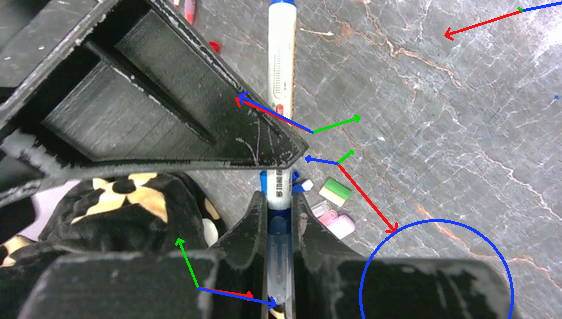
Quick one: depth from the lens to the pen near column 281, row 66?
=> 0.108 m
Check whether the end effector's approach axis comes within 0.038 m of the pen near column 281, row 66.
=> Nope
